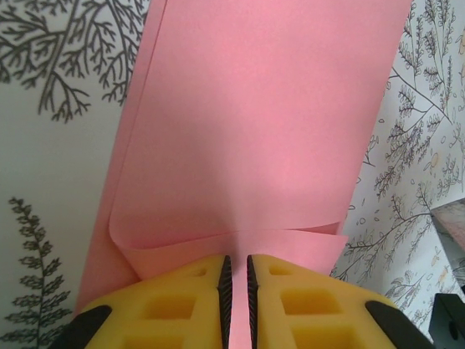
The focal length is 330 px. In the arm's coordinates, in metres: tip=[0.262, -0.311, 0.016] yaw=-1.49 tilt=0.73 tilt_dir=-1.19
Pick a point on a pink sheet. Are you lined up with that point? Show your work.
Pink sheet: at (268, 47)
Where the gripper would land, going straight down: (230, 262)
Offset right in the image ≈ 0.014 m
Offset up in the image ≈ 0.061 m
Image right, in the arm's axes = (cos(yaw), sin(yaw)) = (cos(-1.49), sin(-1.49)) = (0.081, -0.997)
Image up, in the arm's axes = (-sin(yaw), cos(yaw)) = (0.997, 0.081)
Move = offset right * image right + offset up * image up = 0.014 * (0.081, -0.997) + 0.061 * (0.997, 0.081) = (0.062, -0.009) m
Goal = tip + move = (0.262, -0.311) + (0.062, -0.009) = (0.324, -0.320) m
Distance to move = sqrt(0.062^2 + (-0.009)^2) = 0.063 m
Lined up (within 0.02 m)? 0.063 >= 0.02, so no
